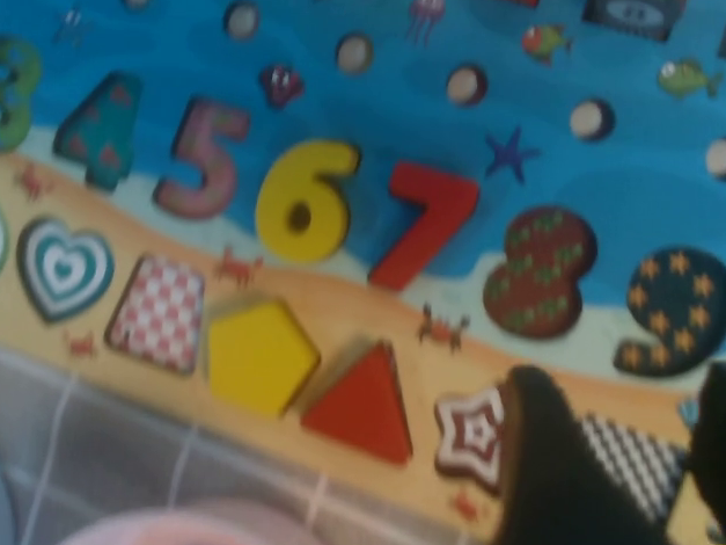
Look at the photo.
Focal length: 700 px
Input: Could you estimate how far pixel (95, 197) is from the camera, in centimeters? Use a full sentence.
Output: Looking through the camera, pixel (95, 197) is about 24.1 centimeters away.
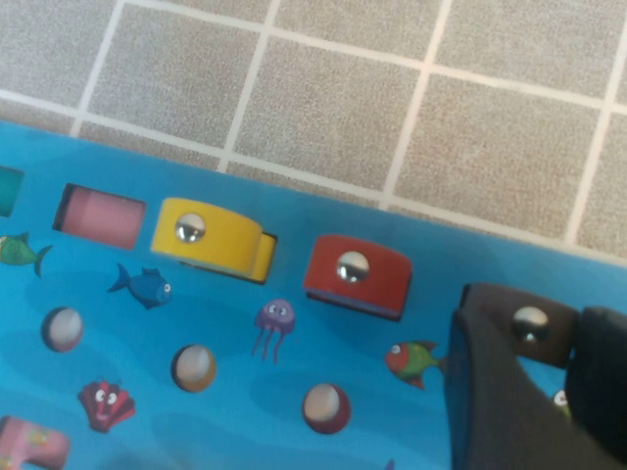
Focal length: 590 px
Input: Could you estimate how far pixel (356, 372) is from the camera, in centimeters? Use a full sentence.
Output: Looking through the camera, pixel (356, 372) is about 15.0 centimeters away.
